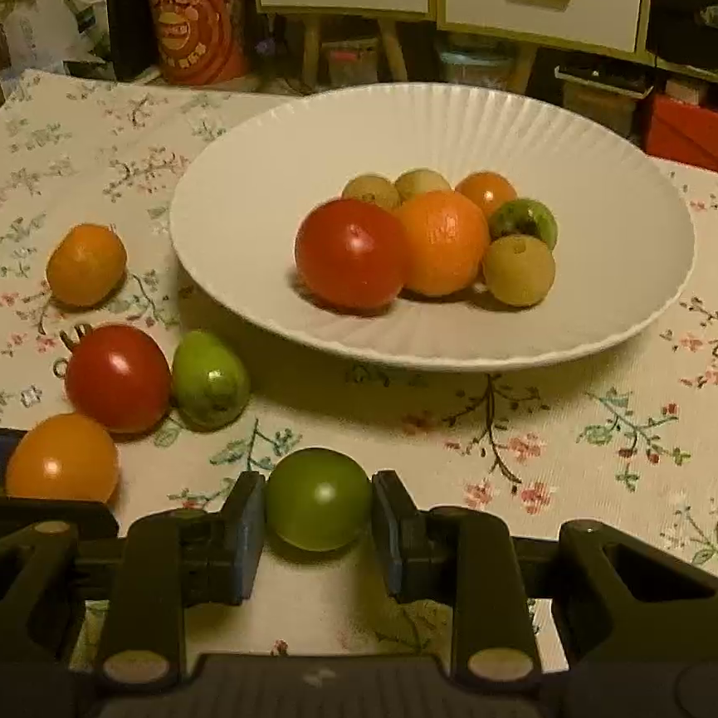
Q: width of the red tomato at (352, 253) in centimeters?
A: 3.9 cm
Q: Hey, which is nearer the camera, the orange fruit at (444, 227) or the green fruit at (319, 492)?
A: the green fruit
